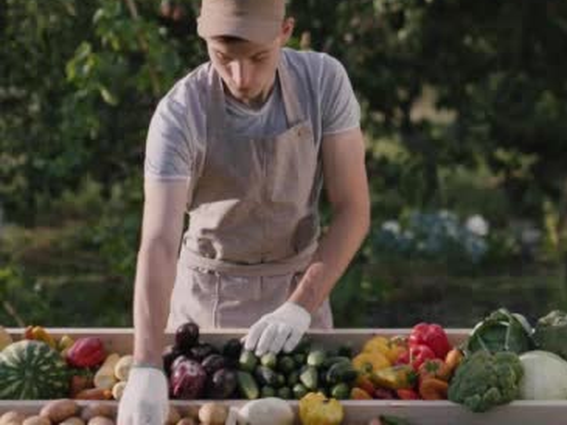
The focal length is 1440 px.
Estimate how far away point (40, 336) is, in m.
3.467
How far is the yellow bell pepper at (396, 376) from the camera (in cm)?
324.0
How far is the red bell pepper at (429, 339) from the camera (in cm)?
339.3
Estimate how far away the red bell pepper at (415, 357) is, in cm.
332.2
